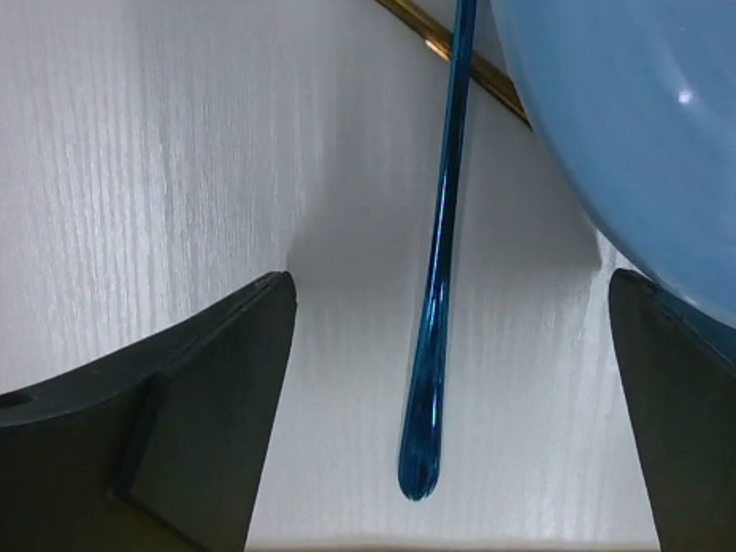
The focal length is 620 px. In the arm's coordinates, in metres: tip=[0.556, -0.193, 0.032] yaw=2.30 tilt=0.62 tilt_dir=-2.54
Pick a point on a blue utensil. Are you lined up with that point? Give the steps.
Blue utensil: pixel (441, 303)
Where the gripper would land if lowered vertically: (447, 279)
Gap right in the picture ≈ -0.001 m
Gap up in the picture ≈ -0.007 m
Picture right, in the arm's axes = (cos(yaw), sin(yaw)) = (cos(2.30), sin(2.30)) = (-0.666, 0.746)
Picture up, in the arm's axes = (-sin(yaw), cos(yaw)) = (-0.746, -0.666)
Move = gap right × picture right + gap up × picture up = -0.001 × (-0.666, 0.746) + (-0.007) × (-0.746, -0.666) = (0.006, 0.004) m
Target = tip + move = (0.556, -0.193) + (0.006, 0.004) = (0.562, -0.189) m
Distance to move = √(0.006² + 0.004²) = 0.007 m
Lined up (within 0.02 m)? 0.007 < 0.02, so yes
